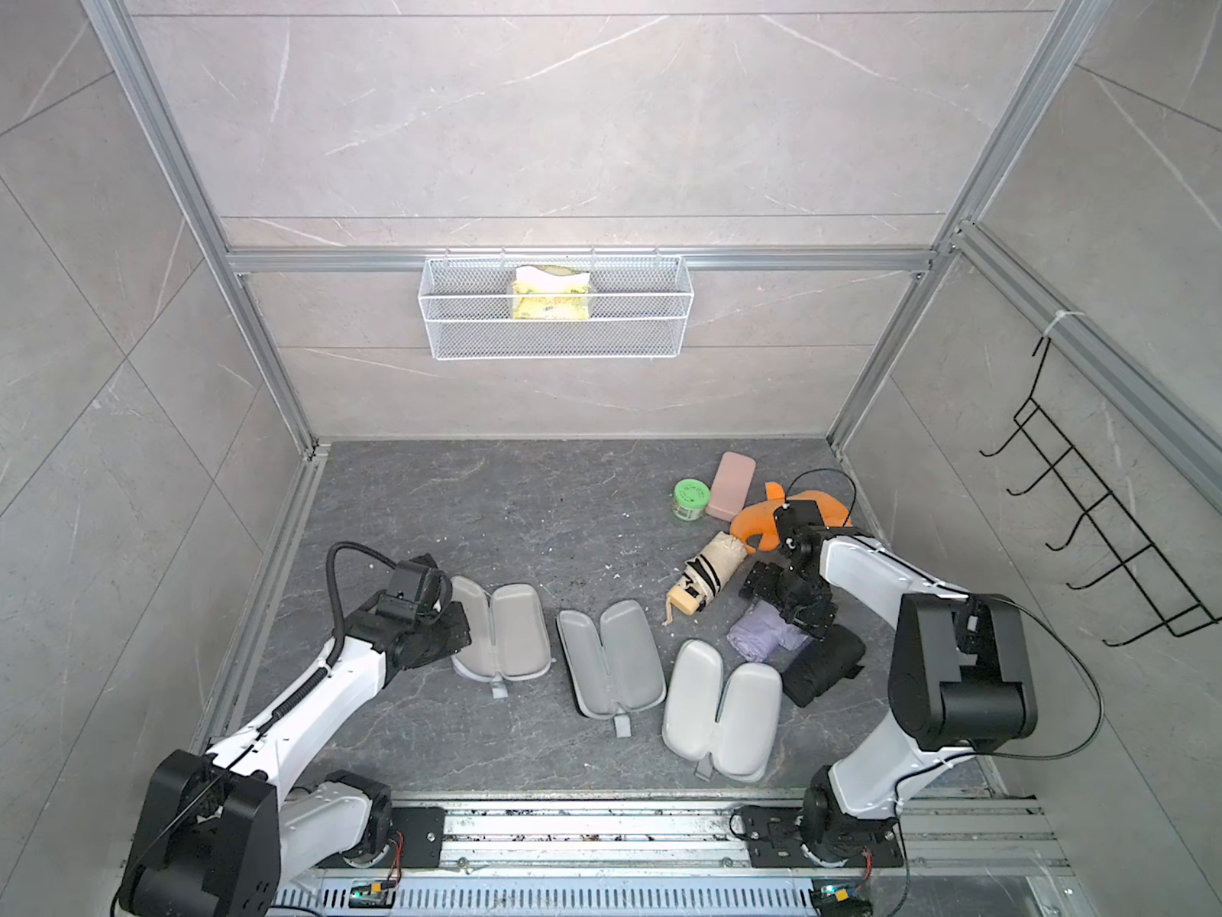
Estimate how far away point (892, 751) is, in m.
0.55
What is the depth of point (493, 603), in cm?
95.2
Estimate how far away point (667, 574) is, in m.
1.02
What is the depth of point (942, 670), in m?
0.48
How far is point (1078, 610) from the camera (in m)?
0.72
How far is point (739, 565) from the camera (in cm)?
100.0
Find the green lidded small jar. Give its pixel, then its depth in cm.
(691, 496), 107.2 cm
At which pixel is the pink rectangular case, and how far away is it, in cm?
(733, 477), 113.1 cm
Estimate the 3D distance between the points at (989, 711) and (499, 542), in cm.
75.8
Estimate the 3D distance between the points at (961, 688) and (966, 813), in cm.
47.7
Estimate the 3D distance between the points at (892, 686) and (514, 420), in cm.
87.7
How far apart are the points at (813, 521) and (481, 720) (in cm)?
57.4
